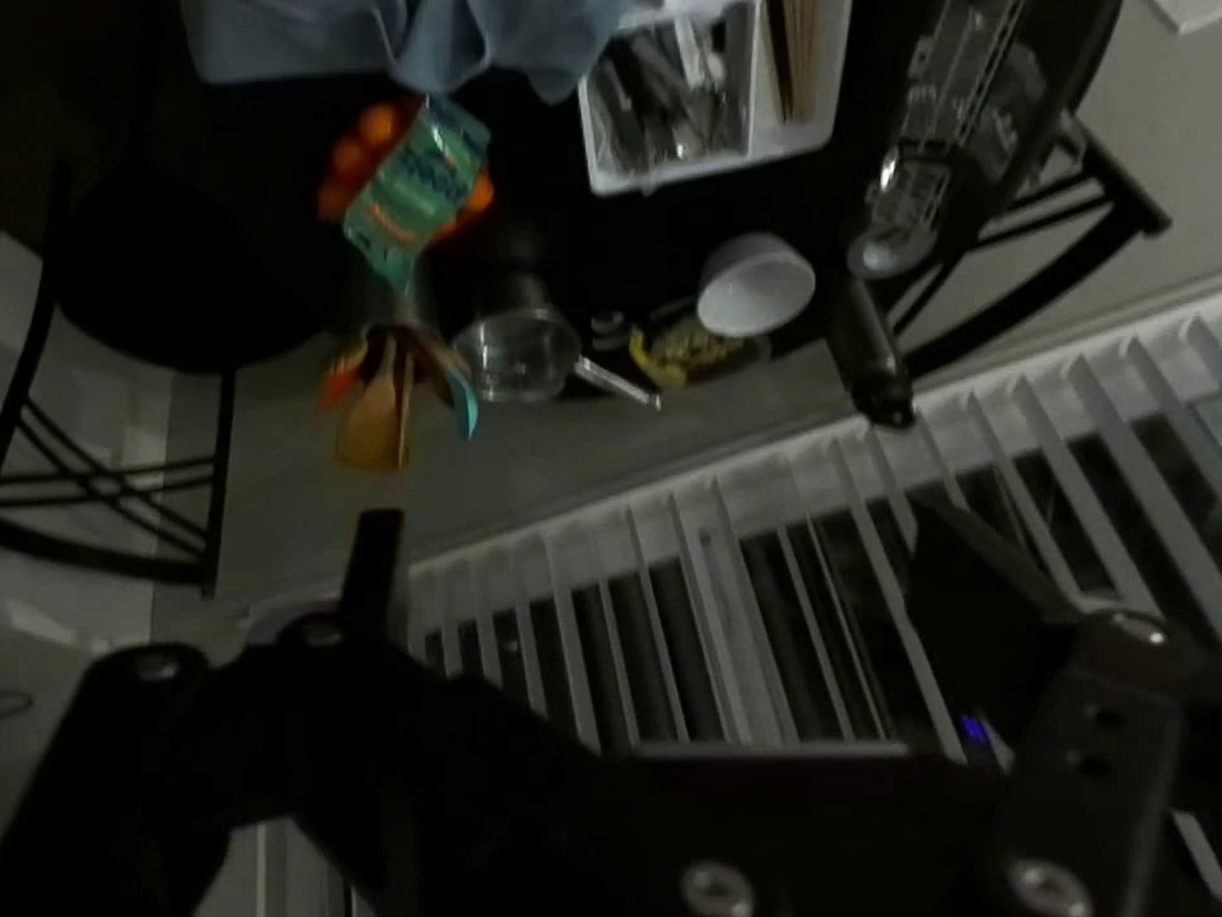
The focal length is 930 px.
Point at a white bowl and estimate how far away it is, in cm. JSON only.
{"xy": [755, 285], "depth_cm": 123.8}
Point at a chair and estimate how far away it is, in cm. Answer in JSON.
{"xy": [103, 473], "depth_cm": 187.4}
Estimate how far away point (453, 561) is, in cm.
187.5
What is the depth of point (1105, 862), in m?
0.072
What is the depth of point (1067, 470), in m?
1.372
